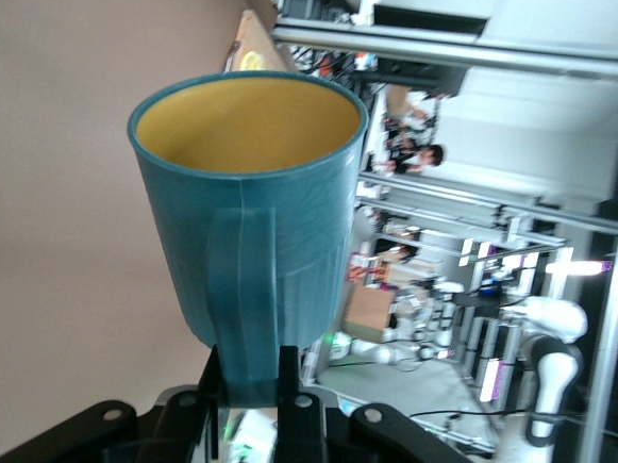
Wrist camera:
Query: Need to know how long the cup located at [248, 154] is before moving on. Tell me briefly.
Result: 109 mm or so.
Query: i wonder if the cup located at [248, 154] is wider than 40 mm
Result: yes
